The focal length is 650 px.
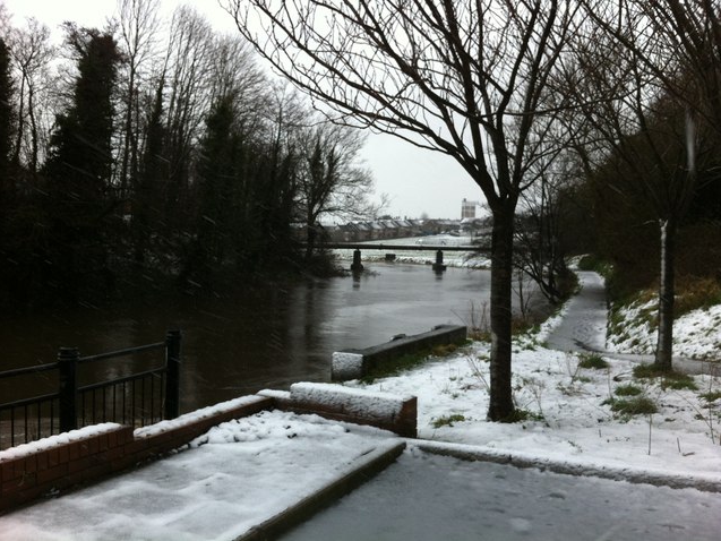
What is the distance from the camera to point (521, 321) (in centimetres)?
1752

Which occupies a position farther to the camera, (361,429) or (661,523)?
(361,429)

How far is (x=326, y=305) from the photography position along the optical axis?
29.4m

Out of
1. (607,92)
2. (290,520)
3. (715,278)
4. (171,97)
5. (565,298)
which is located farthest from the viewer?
(171,97)

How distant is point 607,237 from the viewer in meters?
24.9

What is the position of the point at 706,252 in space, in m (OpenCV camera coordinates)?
(9.59, -0.49, 17.96)

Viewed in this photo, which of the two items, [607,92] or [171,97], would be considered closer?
[607,92]

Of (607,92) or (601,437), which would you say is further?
(607,92)

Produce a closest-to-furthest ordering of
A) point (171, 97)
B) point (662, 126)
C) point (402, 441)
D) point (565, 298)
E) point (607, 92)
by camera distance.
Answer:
point (402, 441), point (607, 92), point (662, 126), point (565, 298), point (171, 97)

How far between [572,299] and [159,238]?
1993 cm

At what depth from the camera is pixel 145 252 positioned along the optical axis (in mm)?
31225

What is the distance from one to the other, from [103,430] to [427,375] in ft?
18.4

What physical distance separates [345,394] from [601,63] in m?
4.27

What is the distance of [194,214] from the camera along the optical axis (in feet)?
107

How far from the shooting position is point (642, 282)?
2141cm

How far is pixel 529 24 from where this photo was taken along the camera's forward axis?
563 cm

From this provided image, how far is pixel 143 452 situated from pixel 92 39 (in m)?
30.4

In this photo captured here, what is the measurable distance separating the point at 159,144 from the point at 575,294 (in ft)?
75.5

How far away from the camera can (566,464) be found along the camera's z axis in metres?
4.84

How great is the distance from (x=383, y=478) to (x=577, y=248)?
113 feet

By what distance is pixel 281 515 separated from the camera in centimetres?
376

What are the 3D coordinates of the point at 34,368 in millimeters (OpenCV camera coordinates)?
(-2448, 735, 4865)

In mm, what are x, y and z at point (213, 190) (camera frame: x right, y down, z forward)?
(-7465, -4048, 32868)
